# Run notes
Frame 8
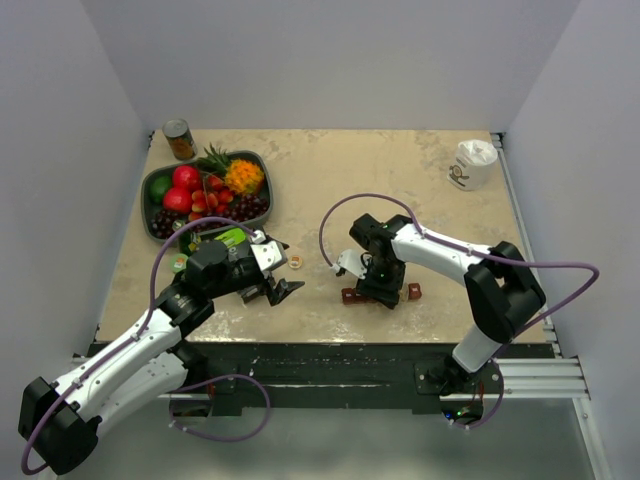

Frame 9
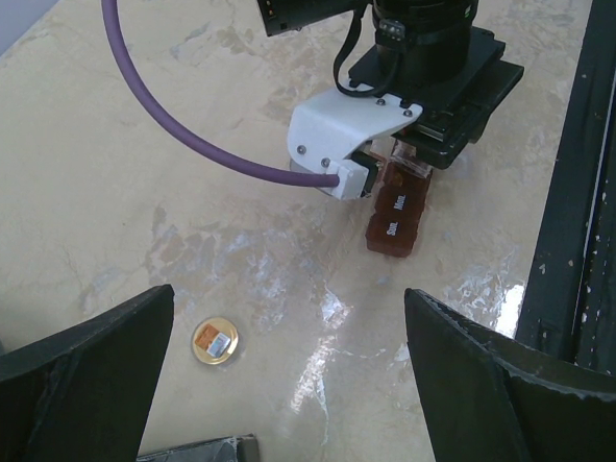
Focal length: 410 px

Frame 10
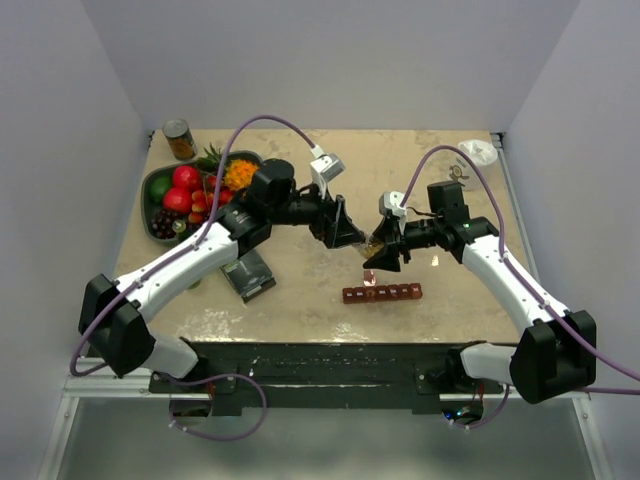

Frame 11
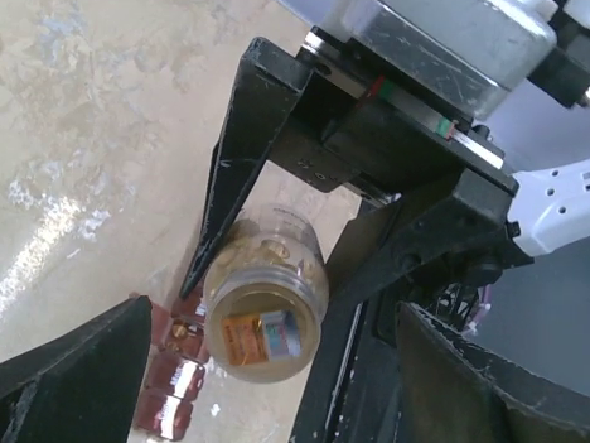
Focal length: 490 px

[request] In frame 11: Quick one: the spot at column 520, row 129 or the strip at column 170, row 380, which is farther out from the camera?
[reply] the spot at column 520, row 129
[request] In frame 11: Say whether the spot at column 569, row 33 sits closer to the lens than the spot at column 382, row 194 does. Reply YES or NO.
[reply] YES
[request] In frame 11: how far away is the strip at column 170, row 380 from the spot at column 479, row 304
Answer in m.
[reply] Just about 0.377 m.
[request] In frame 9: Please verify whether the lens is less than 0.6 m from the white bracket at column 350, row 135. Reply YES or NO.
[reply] YES
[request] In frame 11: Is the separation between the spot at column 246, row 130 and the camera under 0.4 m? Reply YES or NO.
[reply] YES
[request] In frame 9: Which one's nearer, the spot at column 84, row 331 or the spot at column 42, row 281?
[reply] It's the spot at column 84, row 331.
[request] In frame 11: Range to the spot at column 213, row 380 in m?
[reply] Its depth is about 0.400 m.
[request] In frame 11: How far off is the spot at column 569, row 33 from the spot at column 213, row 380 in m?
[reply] Somewhere around 0.362 m.
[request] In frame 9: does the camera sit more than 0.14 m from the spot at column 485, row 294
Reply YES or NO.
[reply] YES
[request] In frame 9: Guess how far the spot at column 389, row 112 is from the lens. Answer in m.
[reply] About 0.245 m from the camera.
